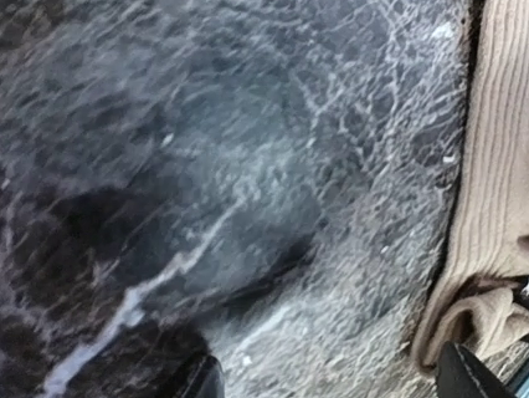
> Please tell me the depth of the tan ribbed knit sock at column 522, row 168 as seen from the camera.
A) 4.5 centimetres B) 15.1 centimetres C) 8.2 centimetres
B
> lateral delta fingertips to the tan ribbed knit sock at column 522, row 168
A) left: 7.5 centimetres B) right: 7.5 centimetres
B
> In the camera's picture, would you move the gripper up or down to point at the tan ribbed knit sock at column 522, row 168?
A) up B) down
A
